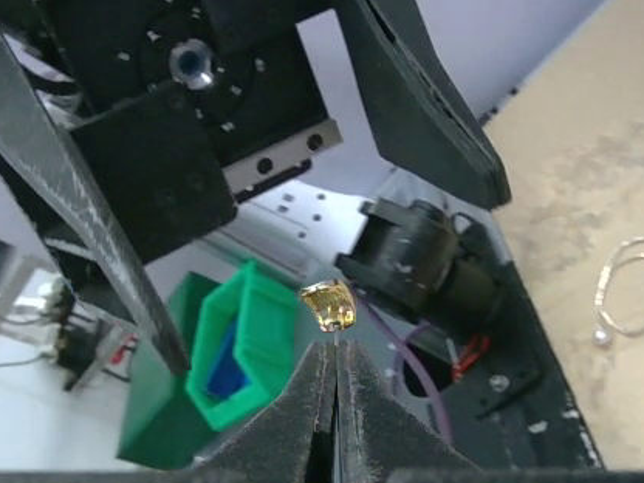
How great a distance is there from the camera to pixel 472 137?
0.173 metres

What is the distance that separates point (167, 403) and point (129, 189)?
0.697 meters

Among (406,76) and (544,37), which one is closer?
(406,76)

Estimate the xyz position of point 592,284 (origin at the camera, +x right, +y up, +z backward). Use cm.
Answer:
(21.2, -3.3, -51.9)

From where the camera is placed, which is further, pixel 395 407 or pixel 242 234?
pixel 242 234

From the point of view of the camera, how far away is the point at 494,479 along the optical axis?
0.109 ft

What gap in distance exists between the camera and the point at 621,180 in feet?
1.786

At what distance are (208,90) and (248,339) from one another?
1.948ft

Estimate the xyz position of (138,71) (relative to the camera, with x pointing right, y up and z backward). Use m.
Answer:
(-0.057, 0.053, -0.215)

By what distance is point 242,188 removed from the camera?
231mm

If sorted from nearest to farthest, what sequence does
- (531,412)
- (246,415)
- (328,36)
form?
(531,412) → (328,36) → (246,415)

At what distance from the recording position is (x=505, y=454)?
0.500m

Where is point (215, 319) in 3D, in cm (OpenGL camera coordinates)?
(-14.2, -10.6, -90.8)

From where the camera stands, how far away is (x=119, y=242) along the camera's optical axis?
0.538ft

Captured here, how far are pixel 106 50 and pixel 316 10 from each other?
6.7 cm

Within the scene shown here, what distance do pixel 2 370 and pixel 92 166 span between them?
3.051m

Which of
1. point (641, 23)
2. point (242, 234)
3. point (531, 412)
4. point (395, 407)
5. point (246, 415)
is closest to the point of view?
point (395, 407)

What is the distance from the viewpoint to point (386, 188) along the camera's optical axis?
85.0cm

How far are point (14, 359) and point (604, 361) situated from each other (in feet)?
9.506

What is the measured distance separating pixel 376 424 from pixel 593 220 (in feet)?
1.668

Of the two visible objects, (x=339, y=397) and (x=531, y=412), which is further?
(x=531, y=412)

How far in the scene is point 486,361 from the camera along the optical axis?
0.558 meters

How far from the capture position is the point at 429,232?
510 mm
